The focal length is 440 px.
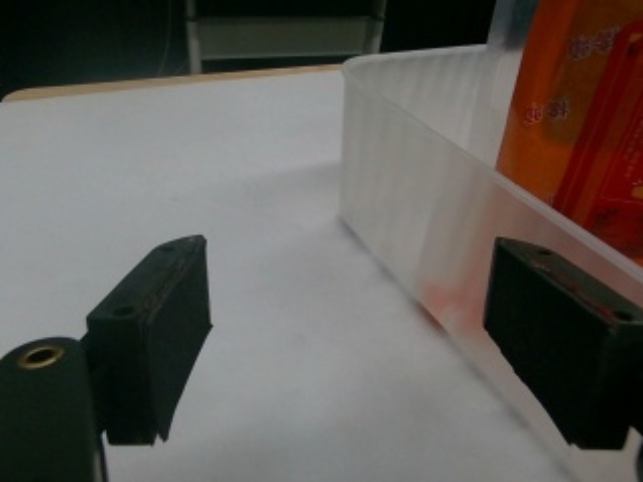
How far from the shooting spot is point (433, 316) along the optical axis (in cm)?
22.1

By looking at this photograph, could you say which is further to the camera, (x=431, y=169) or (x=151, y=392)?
(x=431, y=169)

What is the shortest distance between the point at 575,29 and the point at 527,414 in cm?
15.0

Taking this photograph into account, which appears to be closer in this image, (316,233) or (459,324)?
(459,324)

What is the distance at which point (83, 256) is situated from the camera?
225 millimetres

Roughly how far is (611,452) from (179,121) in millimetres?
336

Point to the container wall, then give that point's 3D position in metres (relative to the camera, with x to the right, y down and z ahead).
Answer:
(422, 189), at (0.044, -0.022, 0.192)

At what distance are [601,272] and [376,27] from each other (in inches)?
71.09

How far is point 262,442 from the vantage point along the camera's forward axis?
0.164 m

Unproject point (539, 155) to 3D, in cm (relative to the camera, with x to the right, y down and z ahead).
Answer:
(9.1, -3.6, 18.4)

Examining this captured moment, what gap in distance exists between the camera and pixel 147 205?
10.34 inches

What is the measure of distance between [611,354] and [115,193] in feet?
0.882

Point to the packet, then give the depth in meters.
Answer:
[633,129], 0.172 meters

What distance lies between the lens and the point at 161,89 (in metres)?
0.391

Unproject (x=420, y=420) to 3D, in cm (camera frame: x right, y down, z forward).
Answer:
(4.0, 7.3, 17.8)

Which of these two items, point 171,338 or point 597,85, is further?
point 597,85

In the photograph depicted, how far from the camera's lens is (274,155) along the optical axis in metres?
0.324

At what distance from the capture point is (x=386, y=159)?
0.681 feet

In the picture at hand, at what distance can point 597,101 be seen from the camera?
0.170 meters
